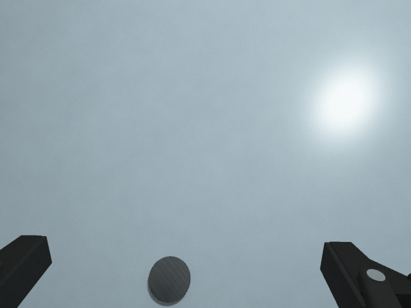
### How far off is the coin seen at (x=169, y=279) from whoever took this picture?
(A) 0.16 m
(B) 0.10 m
A

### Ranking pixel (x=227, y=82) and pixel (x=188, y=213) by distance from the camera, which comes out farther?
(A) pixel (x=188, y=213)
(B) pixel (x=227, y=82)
B

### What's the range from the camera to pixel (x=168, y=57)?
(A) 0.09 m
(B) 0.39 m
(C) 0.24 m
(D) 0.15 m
C

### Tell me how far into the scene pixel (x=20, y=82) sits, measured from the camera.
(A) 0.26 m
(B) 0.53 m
A

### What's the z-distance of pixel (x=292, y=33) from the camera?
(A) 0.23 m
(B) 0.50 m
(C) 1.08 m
A

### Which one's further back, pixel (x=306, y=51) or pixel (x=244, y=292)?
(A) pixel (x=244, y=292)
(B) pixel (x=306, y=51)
B

